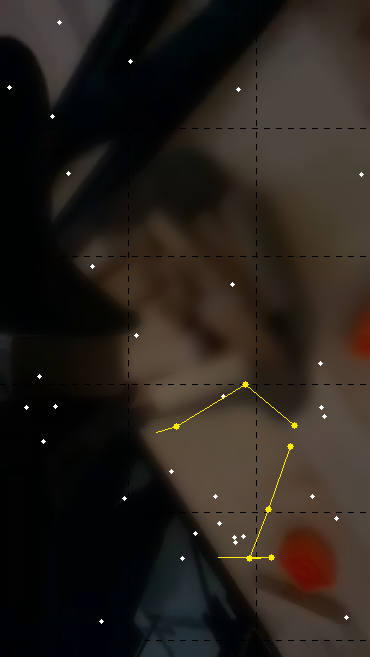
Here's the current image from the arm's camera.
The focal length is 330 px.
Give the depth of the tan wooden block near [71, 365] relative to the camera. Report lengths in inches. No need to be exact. 3 inches
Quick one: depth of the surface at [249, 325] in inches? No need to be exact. 7 inches
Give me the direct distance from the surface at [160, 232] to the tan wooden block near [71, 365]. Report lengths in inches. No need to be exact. 6 inches
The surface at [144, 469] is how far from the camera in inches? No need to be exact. 15 inches
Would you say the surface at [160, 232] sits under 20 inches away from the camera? yes
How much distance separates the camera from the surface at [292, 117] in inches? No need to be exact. 8 inches
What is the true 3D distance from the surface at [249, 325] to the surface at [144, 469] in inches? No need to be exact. 10 inches
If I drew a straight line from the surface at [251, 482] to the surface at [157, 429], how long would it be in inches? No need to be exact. 4 inches
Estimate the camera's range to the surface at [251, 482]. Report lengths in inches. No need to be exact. 12 inches
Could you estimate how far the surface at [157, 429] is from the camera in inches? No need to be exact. 13 inches
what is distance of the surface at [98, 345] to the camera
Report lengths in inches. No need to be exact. 3 inches
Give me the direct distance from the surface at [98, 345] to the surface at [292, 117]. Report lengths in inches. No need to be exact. 8 inches
